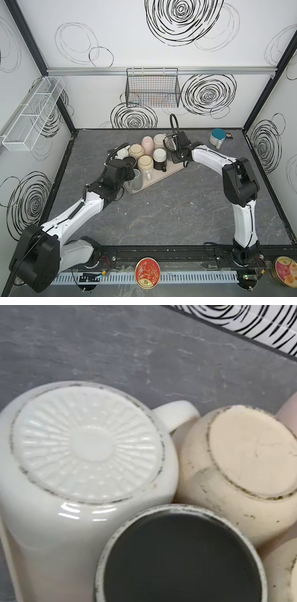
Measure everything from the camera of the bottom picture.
### Depth of the point at [151, 539] from the viewer?
Somewhere near 191 mm.

### How far from the point at [117, 406] is the point at [92, 490]?
Approximately 54 mm.

### From this vantage point, how far off is the point at [117, 406]?
246 mm, roughly.

### depth from camera for the point at [71, 311]
429 mm or so.

### Is the point at [51, 552] nearer the camera than the point at [286, 326], or is it the reverse?
Should be the point at [51, 552].

### Measure the point at [288, 518] to the point at [51, 552], straight line.
It comes to 132 mm.

### Check whether the distance from the camera to the point at [288, 518] is below 140 mm. Answer yes or no.
No

